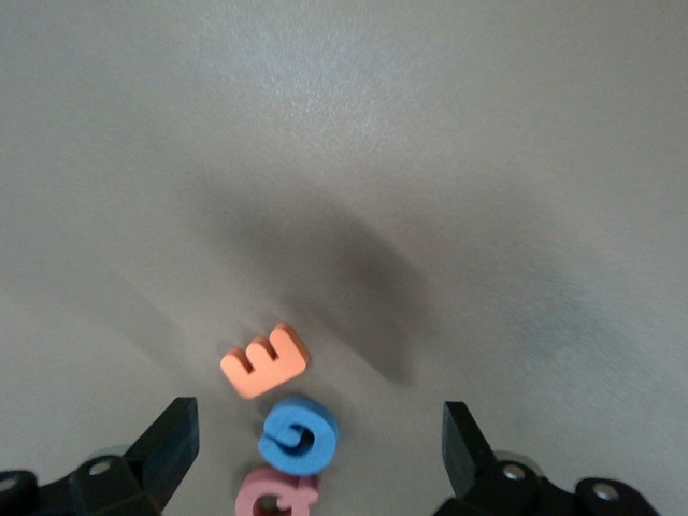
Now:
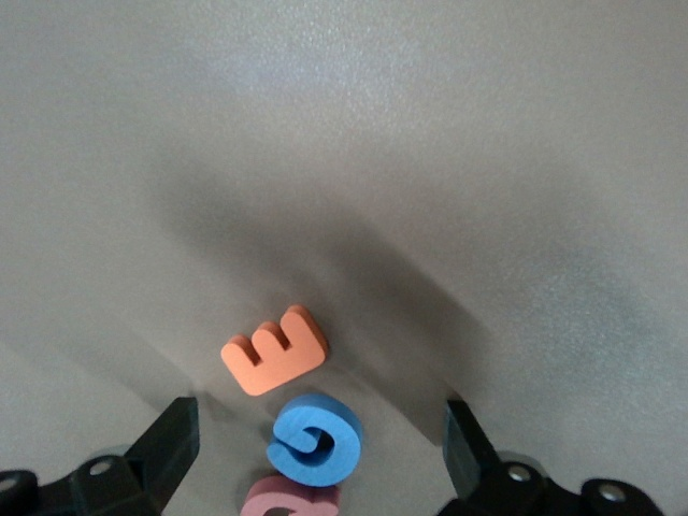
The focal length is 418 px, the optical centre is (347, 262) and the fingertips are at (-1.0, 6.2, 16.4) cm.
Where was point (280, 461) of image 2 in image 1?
[269, 454]
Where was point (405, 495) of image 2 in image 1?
[376, 482]
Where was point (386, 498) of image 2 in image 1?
[359, 485]
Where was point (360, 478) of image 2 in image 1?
[336, 468]
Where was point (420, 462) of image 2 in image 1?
[388, 454]
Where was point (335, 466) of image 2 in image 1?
[315, 457]
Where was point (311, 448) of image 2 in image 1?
[295, 443]
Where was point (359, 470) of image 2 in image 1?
[335, 461]
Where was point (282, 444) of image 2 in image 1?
[271, 439]
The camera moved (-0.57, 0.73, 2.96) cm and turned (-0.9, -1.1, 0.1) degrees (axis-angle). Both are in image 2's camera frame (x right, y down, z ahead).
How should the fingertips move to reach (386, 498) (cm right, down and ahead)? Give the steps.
In image 1: (359, 485)
Lens distortion: small
With the camera's turn undone = (359, 485) rotated by (0.9, 1.1, -0.1) degrees = (367, 477)
Parallax in y = 477 − 498 = -21 px
Pixels from centre = 477 − 262 = 215 px
Depth = (focal length × move down − pixels from centre × move ahead) ÷ parallax = (418 × 0.73 − 215 × 2.96) ÷ (-21) = (305.14 − 636.4) ÷ (-21) = -331.26 ÷ (-21) = 15.8 cm
Right of the camera = (x − centre x) × depth ÷ focal length = (386 − 347) × 15.8 ÷ 418 = 1.5 cm
Down from the camera = (y − centre y) × depth ÷ focal length = (498 − 262) × 15.8 ÷ 418 = 8.9 cm
Offset = (right, down, depth) − fingertips = (1.5, 8.9, 15.8) − (-1.0, 6.2, 16.4) = (2.5, 2.7, -0.6) cm
If I closed now, would that point be between the fingertips? no
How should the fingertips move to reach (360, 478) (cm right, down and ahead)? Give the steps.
In image 1: (336, 468)
Lens distortion: small
With the camera's turn undone = (336, 468) rotated by (0.9, 1.1, -0.1) degrees = (344, 460)
Parallax in y = 460 − 478 = -18 px
Pixels from centre = 460 − 262 = 198 px
Depth = (focal length × move down − pixels from centre × move ahead) ÷ parallax = (418 × 0.73 − 198 × 2.96) ÷ (-18) = (305.14 − 586.08) ÷ (-18) = -280.94 ÷ (-18) = 15.6 cm
Right of the camera = (x − centre x) × depth ÷ focal length = (360 − 347) × 15.6 ÷ 418 = 0.5 cm
Down from the camera = (y − centre y) × depth ÷ focal length = (478 − 262) × 15.6 ÷ 418 = 8.1 cm
Offset = (right, down, depth) − fingertips = (0.5, 8.1, 15.6) − (-1.0, 6.2, 16.4) = (1.5, 1.9, -0.8) cm
If I closed now, would that point be between the fingertips? no
